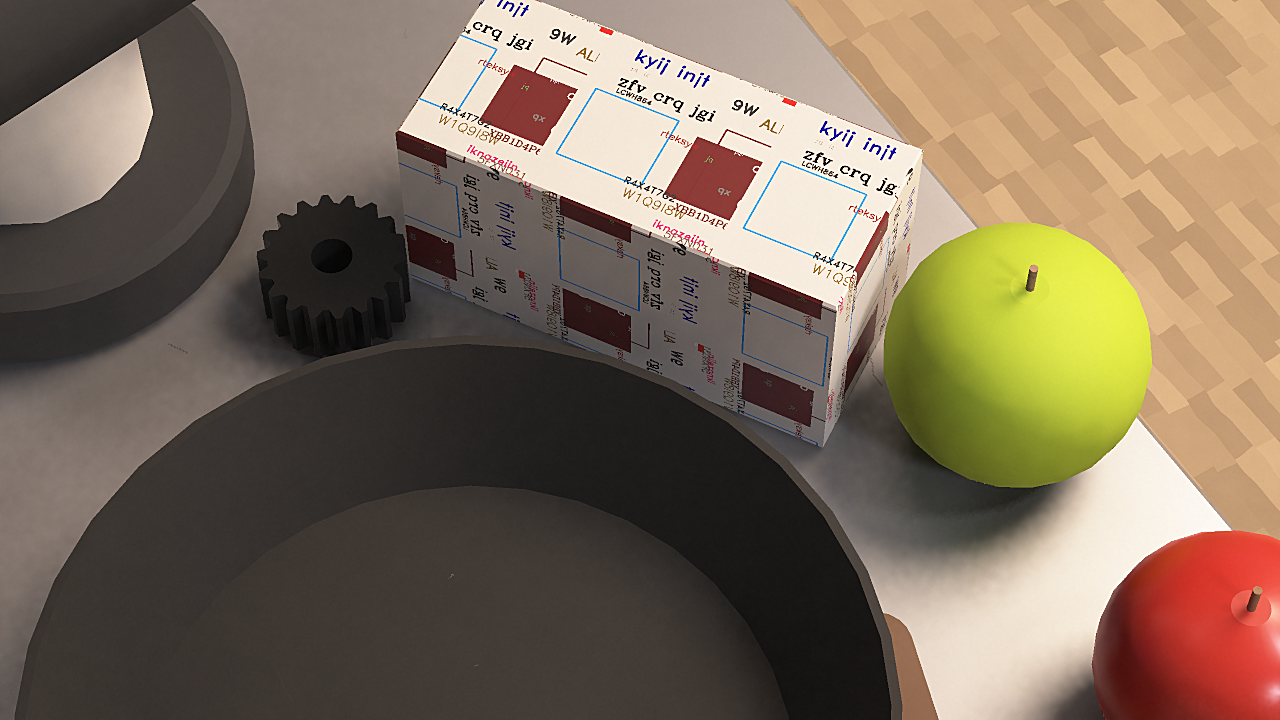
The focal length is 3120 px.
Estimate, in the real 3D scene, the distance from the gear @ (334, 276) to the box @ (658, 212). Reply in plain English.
A straight line from the gear @ (334, 276) to the box @ (658, 212) would be 11.3 cm long.
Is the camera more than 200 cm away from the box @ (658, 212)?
nope
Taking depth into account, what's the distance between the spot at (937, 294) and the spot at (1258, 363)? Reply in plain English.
The estimated distance from the spot at (1258, 363) to the spot at (937, 294) is 110.4 cm.
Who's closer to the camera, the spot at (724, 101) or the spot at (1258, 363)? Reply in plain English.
Between the spot at (724, 101) and the spot at (1258, 363), the one that comes first in depth is the spot at (724, 101).
